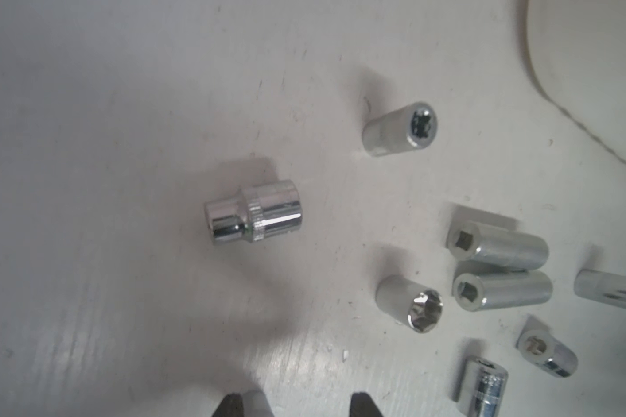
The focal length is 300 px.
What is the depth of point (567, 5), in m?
0.12
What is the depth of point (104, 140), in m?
0.09
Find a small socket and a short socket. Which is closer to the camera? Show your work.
Small socket: at (542, 349), depth ~ 15.9 cm
Short socket: at (412, 303), depth ~ 11.4 cm
Comparison: 11.4 < 15.9
Closer: short socket
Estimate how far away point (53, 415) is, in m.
0.10
